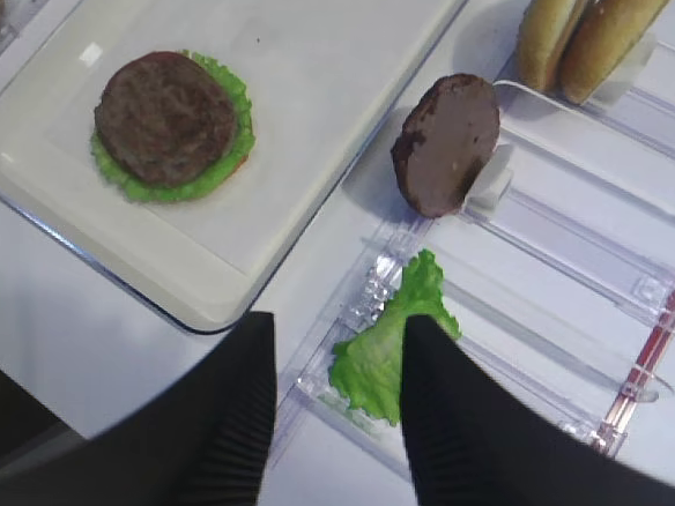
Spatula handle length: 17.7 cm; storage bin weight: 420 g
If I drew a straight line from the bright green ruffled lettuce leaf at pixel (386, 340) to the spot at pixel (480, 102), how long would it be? Looks like 15.6 centimeters.
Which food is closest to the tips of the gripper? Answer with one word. Lettuce
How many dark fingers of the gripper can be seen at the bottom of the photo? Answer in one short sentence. There are two dark fingers.
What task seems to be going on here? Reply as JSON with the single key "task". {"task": "assembling a burger"}
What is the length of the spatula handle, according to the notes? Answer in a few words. 17.7 cm long
